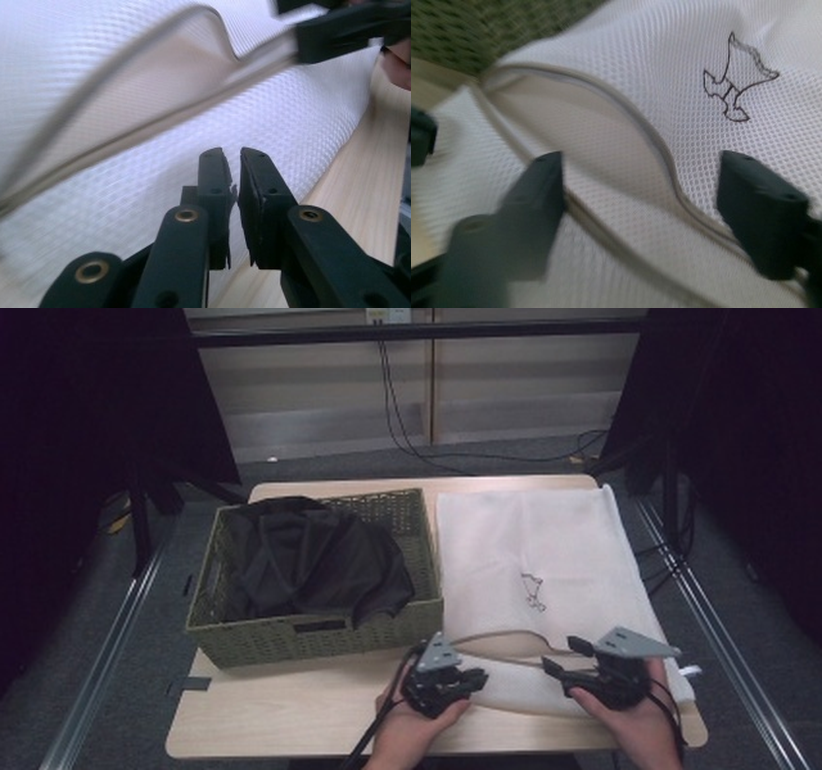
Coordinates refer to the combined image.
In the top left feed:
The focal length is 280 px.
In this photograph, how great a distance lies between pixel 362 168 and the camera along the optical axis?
19.5 centimetres

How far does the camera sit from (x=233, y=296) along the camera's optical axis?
118 mm

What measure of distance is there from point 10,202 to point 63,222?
0.020 meters

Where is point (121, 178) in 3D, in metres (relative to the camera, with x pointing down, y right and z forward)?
(0.010, -0.034, 0.114)

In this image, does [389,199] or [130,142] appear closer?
[130,142]

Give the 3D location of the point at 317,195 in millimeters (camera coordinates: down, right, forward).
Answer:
(25, 68, 168)

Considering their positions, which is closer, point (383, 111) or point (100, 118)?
point (100, 118)

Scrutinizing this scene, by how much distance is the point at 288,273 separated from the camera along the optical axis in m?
0.069

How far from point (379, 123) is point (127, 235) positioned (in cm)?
23.2

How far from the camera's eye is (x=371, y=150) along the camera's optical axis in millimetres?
211

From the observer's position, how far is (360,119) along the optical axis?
0.232 metres

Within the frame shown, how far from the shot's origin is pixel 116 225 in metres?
0.101

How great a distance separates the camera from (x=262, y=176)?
82 millimetres

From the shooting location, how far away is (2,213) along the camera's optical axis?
0.312ft

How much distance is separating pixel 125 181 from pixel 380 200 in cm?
16.2

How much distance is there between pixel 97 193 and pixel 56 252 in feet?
0.078

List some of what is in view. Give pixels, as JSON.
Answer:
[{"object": "mesh", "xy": [91, 77]}]

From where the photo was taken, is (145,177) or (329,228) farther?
(145,177)
